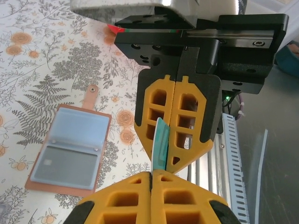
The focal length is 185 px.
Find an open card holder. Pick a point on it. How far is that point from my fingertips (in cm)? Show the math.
Where the fingertips would meet: at (151, 180), depth: about 9.3 cm
Open card holder: at (70, 149), depth: about 31.8 cm
Forward = object depth - fingertip depth = 31.8 - 9.3 = 22.5 cm
Right of the fingertips: about -13.5 cm
Down from the fingertips: about 3.0 cm
Distance = sqrt(forward^2 + right^2 + down^2) = sqrt(22.5^2 + (-13.5)^2 + 3.0^2) = 26.4 cm
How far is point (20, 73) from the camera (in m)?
0.37
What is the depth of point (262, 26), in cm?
9.7
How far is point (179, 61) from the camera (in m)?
0.11
